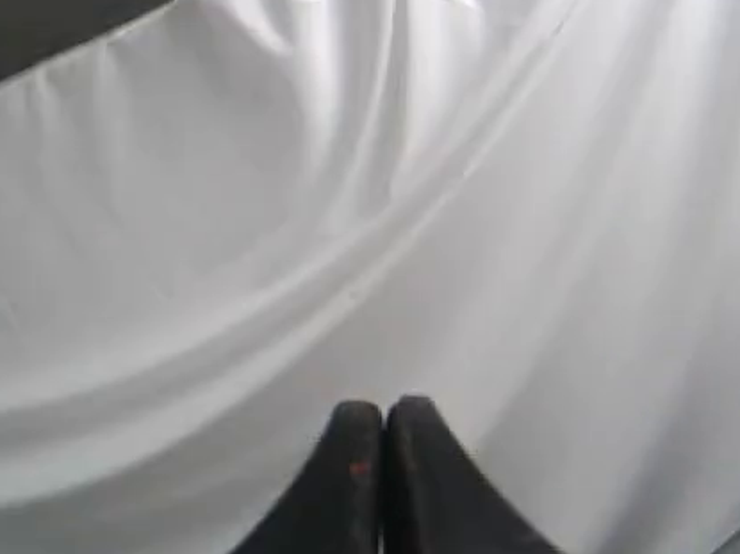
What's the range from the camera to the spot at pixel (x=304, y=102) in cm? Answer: 133 centimeters
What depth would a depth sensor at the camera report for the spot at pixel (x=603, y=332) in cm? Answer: 127 centimeters
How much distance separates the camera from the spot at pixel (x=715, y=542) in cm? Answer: 130 centimeters
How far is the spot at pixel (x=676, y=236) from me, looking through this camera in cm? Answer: 124 centimeters
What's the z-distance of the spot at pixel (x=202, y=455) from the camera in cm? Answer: 135 centimeters
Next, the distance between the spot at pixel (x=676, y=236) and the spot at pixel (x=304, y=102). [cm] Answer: 58 centimeters
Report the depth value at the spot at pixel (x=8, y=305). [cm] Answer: 145 centimeters
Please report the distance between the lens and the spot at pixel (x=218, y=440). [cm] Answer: 135 centimeters
